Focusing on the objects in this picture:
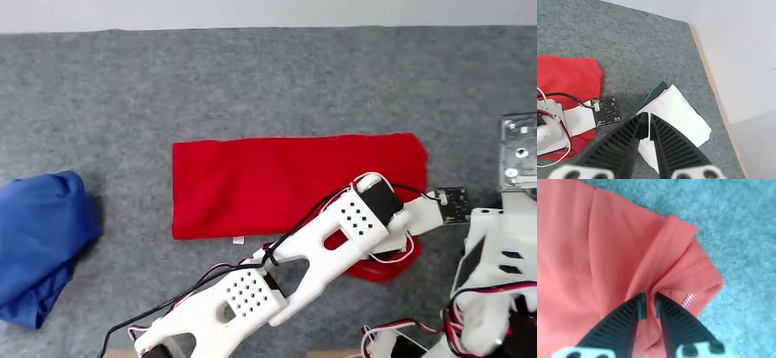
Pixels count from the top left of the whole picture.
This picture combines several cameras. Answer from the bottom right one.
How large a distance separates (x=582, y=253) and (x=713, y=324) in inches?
4.74

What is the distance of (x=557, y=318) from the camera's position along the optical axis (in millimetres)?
140

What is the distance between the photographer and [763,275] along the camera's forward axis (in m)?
0.125

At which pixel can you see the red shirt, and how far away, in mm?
(593, 253), 122 mm

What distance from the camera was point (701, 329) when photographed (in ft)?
0.293

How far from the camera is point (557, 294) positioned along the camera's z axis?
13.3cm

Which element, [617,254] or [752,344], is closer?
[617,254]

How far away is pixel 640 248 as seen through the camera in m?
0.123

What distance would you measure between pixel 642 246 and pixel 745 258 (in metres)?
0.076

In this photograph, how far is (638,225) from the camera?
11.8 cm

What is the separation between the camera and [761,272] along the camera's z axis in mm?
124

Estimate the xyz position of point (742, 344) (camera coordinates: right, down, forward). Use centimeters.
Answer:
(7.5, 6.6, 14.7)

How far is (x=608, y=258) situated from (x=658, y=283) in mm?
41

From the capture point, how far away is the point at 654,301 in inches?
5.08

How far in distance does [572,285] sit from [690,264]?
9.1 cm

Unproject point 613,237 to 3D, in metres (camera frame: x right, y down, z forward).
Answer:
(-0.031, -0.023, 0.121)
